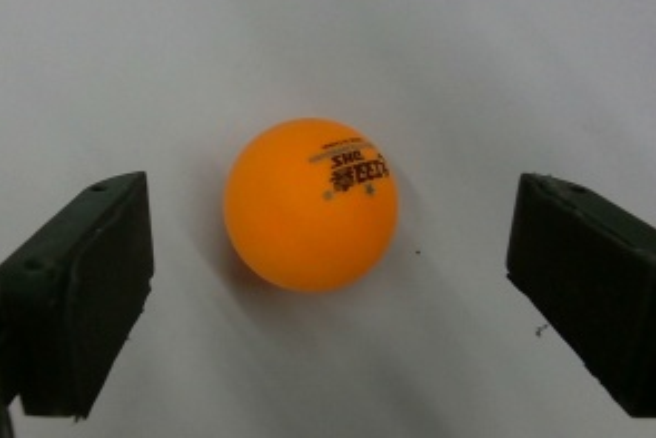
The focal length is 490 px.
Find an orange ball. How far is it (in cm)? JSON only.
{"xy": [310, 203], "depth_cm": 9.5}
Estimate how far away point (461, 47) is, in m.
0.141
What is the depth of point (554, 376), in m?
0.130
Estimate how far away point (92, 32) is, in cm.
13.3
